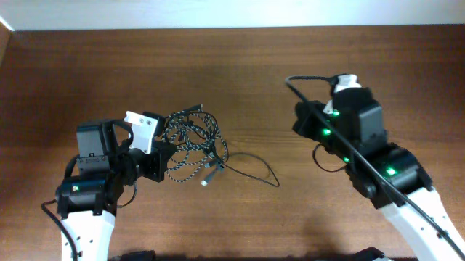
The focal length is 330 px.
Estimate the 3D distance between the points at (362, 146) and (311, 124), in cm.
12.5
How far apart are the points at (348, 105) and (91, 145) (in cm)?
39.8
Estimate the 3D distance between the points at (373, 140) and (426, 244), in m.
0.151
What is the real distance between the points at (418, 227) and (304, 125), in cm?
23.8
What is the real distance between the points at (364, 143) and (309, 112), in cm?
12.6
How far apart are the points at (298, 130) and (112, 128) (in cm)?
32.2
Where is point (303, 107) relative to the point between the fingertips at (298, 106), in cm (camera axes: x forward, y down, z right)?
-1.9, 0.4, 0.6
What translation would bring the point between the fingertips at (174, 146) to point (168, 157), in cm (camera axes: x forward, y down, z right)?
-2.7, 2.2, -0.9
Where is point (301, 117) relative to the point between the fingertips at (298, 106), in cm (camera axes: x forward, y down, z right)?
-3.4, 2.5, -0.1
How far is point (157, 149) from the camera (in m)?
0.626
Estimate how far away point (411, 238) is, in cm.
44.1
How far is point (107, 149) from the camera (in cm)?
55.2
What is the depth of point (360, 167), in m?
0.474
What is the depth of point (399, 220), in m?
0.443
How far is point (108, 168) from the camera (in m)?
0.536
